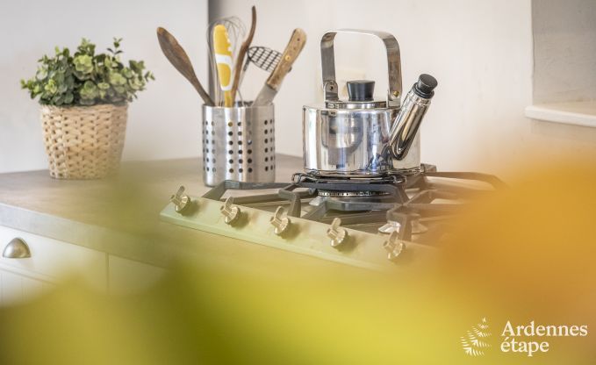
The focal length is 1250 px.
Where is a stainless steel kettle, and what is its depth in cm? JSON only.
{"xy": [365, 120], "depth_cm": 177.8}
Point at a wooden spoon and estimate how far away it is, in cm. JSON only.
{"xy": [242, 54], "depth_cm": 215.7}
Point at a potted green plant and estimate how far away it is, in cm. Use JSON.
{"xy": [86, 107], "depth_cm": 216.2}
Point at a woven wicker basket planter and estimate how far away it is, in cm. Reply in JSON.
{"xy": [83, 139], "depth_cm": 218.1}
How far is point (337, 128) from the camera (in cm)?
178.7
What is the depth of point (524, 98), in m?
1.976
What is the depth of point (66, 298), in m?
0.937
